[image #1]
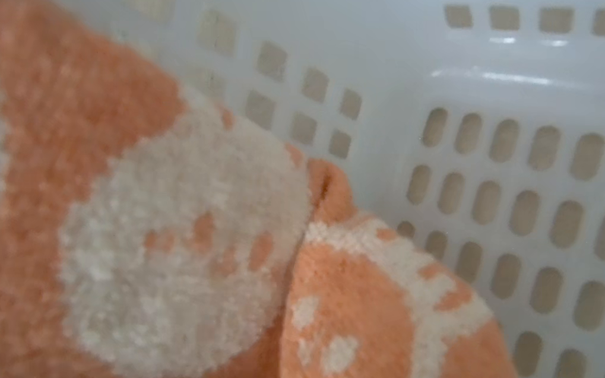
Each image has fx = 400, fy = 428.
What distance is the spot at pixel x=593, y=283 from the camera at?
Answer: 4 inches
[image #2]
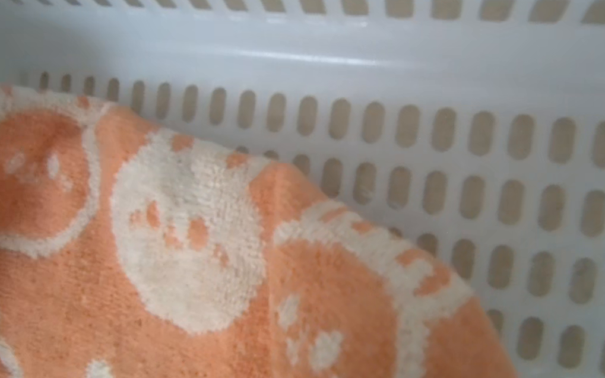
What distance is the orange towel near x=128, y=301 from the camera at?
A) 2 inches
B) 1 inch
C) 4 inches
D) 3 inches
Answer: C)
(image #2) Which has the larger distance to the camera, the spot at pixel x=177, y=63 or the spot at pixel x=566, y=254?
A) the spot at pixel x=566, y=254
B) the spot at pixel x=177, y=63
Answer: B)
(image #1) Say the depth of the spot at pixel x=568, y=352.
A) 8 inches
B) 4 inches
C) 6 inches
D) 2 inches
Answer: B)
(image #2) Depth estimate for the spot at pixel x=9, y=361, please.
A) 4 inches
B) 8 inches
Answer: A)
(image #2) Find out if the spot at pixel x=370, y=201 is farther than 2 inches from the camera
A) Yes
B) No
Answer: A)
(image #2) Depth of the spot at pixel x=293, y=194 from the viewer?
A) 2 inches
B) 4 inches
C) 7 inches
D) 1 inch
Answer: B)
